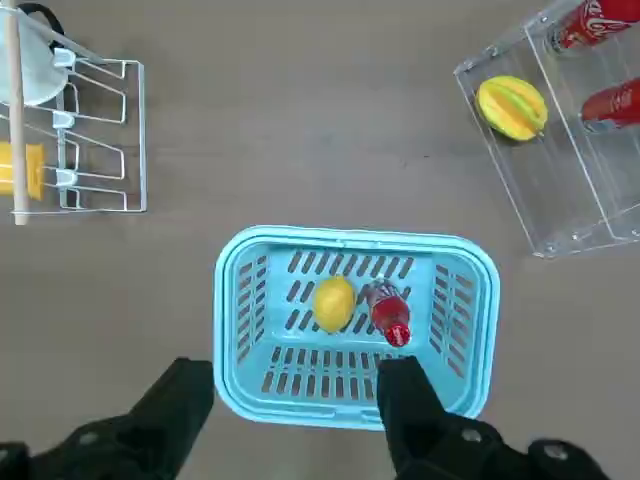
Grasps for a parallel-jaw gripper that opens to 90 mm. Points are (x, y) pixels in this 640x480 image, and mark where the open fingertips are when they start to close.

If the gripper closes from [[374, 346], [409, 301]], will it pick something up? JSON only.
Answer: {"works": true}

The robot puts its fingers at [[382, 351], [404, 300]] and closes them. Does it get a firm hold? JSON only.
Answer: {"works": true}

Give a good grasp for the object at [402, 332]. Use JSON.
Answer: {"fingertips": [[368, 339], [414, 305]]}

